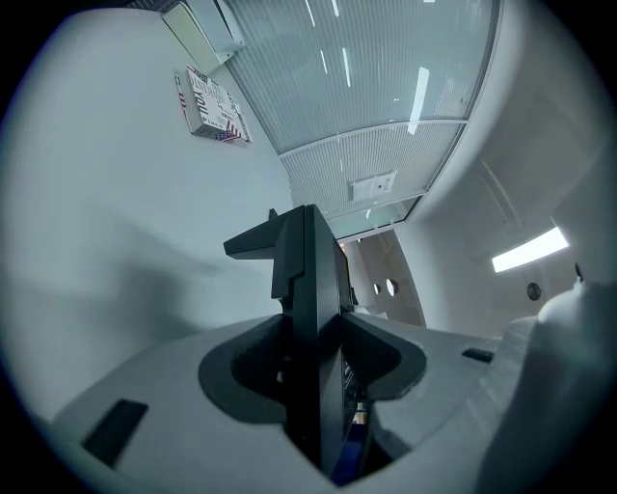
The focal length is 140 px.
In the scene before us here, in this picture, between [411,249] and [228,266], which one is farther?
[411,249]

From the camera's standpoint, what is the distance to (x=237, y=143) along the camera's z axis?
354mm

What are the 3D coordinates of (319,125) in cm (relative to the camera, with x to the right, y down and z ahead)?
(5.7, -73.7, 74.3)

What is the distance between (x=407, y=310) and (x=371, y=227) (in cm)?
295.6

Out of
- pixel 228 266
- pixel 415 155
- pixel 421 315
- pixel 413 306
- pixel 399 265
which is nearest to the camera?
pixel 228 266

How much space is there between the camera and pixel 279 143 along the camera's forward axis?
31.61 inches

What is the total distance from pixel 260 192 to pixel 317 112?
0.65 m

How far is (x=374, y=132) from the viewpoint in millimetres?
821

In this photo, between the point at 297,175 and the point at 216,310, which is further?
the point at 297,175

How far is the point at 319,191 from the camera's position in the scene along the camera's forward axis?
133.1 centimetres

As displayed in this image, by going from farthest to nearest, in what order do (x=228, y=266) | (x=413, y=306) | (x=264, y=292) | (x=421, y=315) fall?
(x=413, y=306), (x=421, y=315), (x=264, y=292), (x=228, y=266)

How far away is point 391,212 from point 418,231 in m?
1.01

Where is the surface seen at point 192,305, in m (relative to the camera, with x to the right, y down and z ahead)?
(-0.154, 0.078, 0.152)

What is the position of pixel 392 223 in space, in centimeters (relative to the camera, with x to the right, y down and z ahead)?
(160.5, -44.3, 259.6)

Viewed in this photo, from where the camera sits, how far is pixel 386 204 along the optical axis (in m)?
1.78

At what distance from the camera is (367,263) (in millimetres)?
4716

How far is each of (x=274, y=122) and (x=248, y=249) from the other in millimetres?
899

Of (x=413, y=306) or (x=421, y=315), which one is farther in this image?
(x=413, y=306)

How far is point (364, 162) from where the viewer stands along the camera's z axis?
108.3 cm

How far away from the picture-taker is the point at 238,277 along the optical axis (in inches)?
10.32

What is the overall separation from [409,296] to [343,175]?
4.03 meters

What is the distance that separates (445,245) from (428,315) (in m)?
1.48

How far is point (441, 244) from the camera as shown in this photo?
2.46 m
